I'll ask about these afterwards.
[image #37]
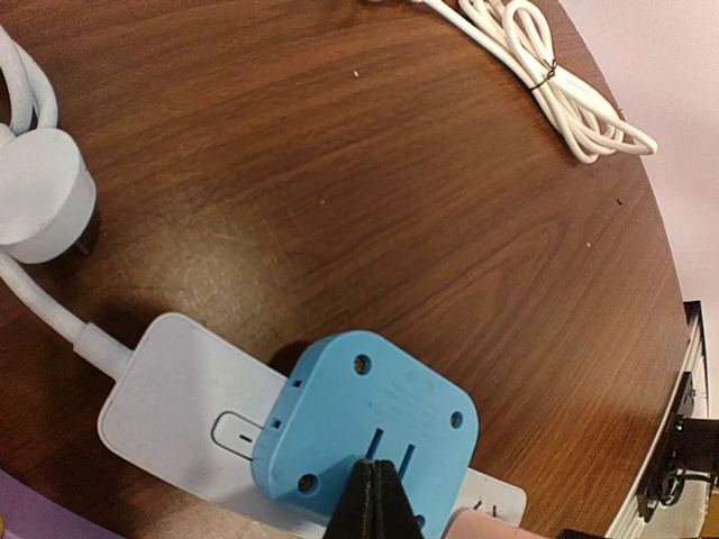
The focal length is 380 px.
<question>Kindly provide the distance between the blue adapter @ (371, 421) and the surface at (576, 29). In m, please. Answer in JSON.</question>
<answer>{"estimate_m": 0.469}</answer>
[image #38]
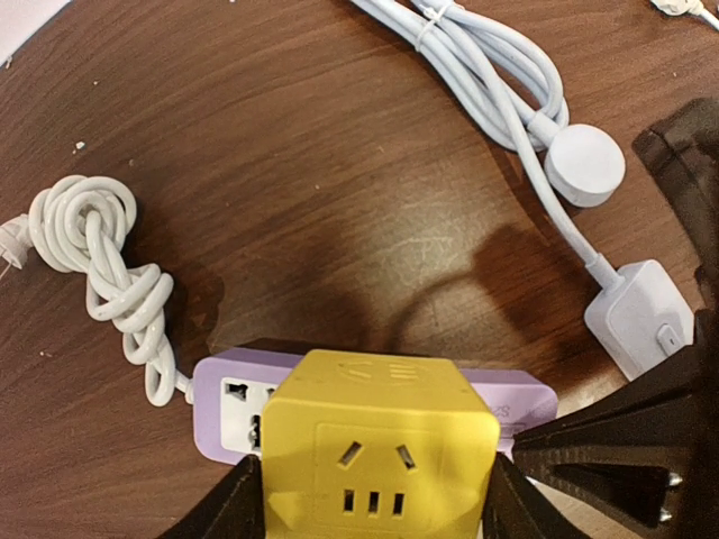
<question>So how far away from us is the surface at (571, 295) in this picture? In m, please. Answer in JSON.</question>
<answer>{"estimate_m": 0.173}</answer>
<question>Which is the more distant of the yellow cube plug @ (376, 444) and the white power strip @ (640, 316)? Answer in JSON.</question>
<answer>{"estimate": "white power strip"}</answer>
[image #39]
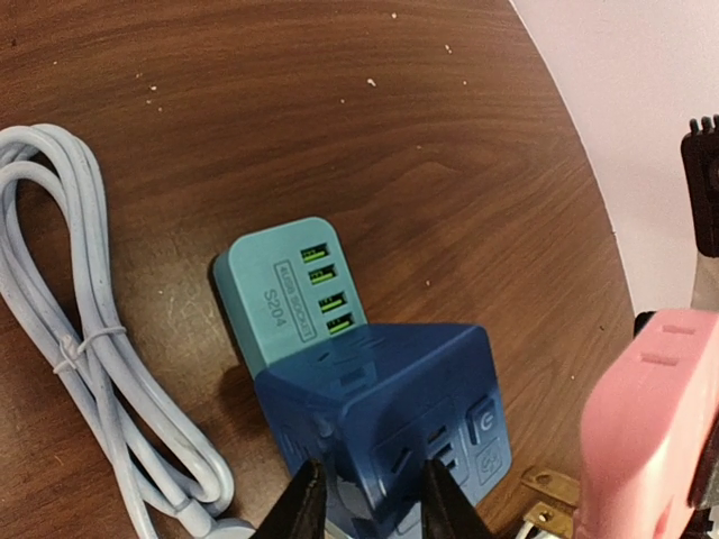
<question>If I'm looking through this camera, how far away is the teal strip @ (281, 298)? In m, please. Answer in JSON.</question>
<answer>{"estimate_m": 0.143}</answer>
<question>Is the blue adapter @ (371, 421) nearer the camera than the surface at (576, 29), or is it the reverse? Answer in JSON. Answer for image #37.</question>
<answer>{"estimate": "blue adapter @ (371, 421)"}</answer>
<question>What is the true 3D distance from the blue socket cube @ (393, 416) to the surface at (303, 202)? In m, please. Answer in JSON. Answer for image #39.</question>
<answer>{"estimate_m": 0.130}</answer>
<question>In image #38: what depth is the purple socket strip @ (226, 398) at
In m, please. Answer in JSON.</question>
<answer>{"estimate_m": 0.149}</answer>
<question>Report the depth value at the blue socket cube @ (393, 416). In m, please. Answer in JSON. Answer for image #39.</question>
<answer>{"estimate_m": 0.089}</answer>
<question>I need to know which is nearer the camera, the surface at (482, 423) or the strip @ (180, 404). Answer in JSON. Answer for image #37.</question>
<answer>{"estimate": "strip @ (180, 404)"}</answer>
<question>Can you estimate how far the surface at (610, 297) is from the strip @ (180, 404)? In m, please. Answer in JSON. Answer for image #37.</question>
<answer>{"estimate_m": 0.300}</answer>
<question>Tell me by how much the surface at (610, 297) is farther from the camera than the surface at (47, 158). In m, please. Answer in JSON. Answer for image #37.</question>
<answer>{"estimate_m": 0.189}</answer>
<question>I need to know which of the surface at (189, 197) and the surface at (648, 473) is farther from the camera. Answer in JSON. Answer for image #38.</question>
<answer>{"estimate": "surface at (189, 197)"}</answer>
